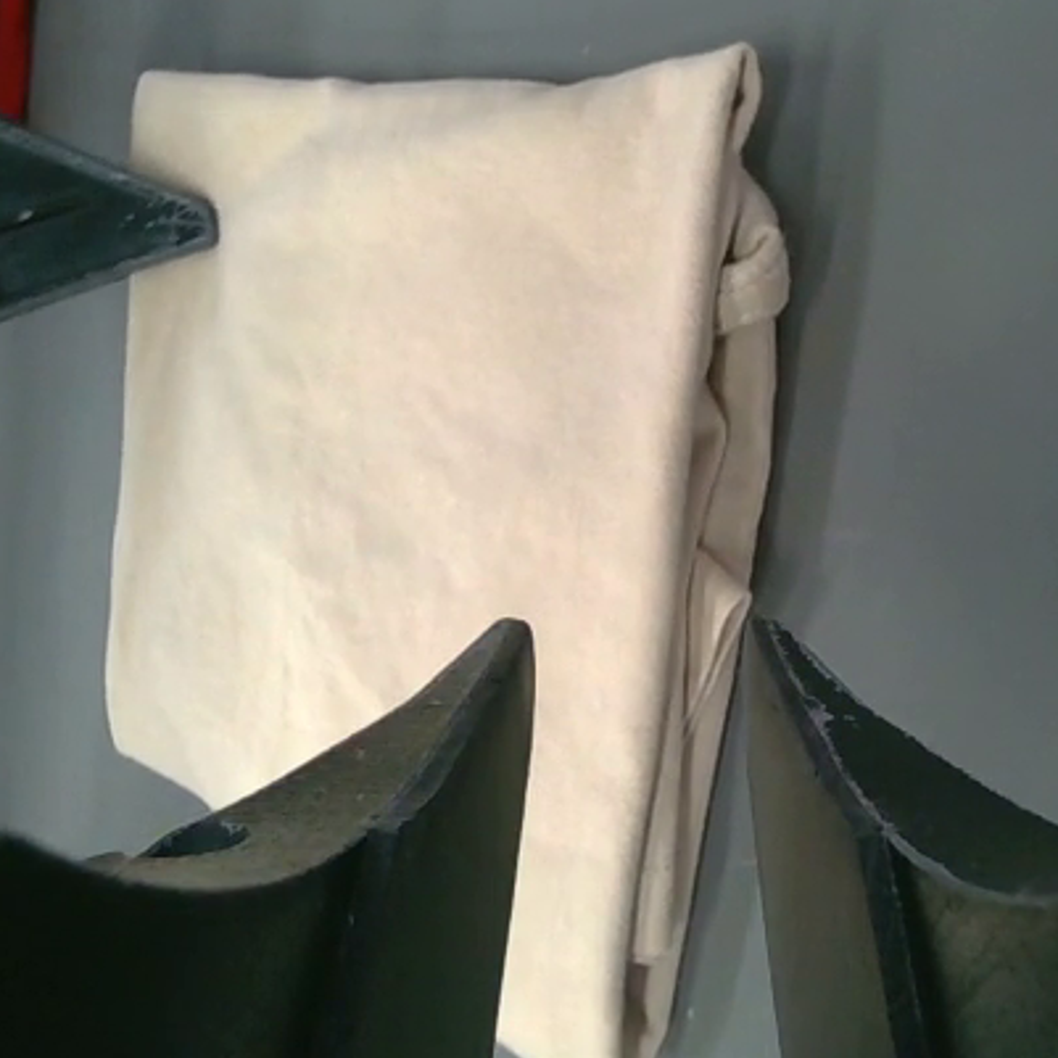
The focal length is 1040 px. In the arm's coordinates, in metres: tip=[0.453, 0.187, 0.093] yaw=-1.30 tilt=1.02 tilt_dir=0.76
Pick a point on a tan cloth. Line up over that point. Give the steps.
Tan cloth: pixel (455, 389)
Spot straight below the gripper: (861, 599)
Error right in the picture ≈ -0.087 m
Error up in the picture ≈ 0.044 m
Picture right, in the arm's axes = (cos(yaw), sin(yaw)) = (cos(-1.30), sin(-1.30)) = (0.267, -0.964)
Picture up, in the arm's axes = (-sin(yaw), cos(yaw)) = (0.964, 0.267)
Move = error right * picture right + error up * picture up = -0.087 * (0.267, -0.964) + 0.044 * (0.964, 0.267) = (0.019, 0.096) m
New position = tip + move = (0.453, 0.187) + (0.019, 0.096) = (0.472, 0.283) m
Distance to move = sqrt(0.019^2 + 0.096^2) = 0.098 m
Lined up to begin with (within 0.02 m)? 0.098 >= 0.02, so no
